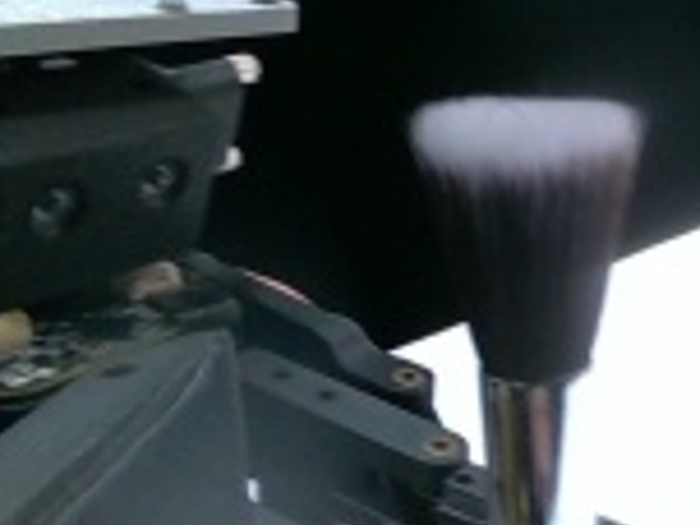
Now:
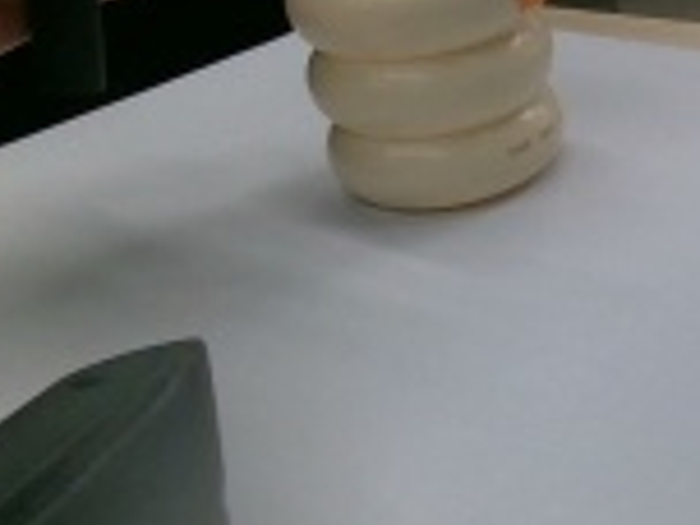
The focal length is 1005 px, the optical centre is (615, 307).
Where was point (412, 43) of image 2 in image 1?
out of view
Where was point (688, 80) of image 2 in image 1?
out of view
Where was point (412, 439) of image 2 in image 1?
out of view
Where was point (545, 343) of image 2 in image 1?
out of view
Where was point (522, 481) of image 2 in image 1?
out of view
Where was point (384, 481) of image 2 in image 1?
out of view
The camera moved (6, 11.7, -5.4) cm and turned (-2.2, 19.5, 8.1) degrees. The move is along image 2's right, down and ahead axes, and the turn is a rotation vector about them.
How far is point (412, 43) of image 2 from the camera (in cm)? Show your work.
Same point in image 1: out of view, so can't triangulate
Depth: about 37.0 cm
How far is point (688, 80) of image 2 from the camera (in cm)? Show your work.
Same point in image 1: out of view, so can't triangulate
Depth: about 50.7 cm
